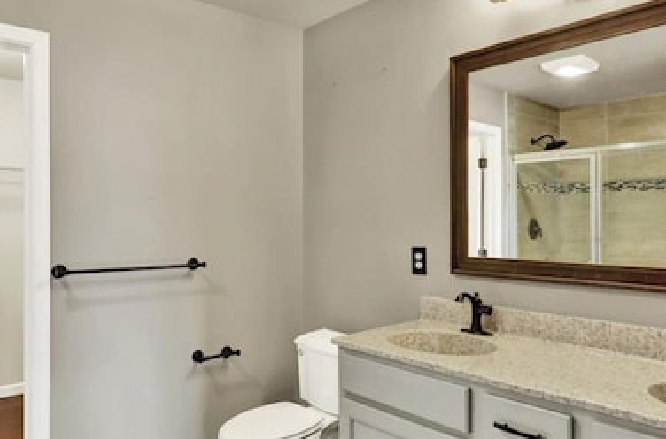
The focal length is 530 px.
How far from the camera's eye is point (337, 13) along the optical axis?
2.81 metres

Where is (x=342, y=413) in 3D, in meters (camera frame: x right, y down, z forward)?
(0.03, 0.74, 2.00)

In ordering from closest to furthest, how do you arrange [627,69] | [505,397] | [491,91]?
[505,397], [627,69], [491,91]

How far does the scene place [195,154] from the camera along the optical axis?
8.58 feet

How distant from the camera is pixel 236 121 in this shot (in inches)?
109

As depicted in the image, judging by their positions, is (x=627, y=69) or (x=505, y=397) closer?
(x=505, y=397)

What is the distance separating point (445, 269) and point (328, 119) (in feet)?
3.53

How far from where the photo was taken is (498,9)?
214cm

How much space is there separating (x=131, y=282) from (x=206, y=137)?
0.80 m

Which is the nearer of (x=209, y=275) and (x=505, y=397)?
(x=505, y=397)

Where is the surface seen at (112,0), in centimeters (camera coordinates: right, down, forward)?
(-99, -98, 233)

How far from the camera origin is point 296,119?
9.95 ft

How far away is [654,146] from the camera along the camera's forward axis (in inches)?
69.0

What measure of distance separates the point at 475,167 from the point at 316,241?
42.6 inches

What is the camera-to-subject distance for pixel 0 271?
387 centimetres

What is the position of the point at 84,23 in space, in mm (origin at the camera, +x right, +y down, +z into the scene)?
(-1082, -848, 2247)

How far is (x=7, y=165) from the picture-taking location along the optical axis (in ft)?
12.8

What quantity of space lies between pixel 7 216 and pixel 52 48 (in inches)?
90.3

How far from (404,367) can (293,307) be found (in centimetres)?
132

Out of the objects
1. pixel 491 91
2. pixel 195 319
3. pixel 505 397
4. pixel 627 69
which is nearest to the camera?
pixel 505 397

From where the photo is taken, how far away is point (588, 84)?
75.0 inches

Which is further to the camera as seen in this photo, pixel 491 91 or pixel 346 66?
pixel 346 66

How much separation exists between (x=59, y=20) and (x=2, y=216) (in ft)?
7.63
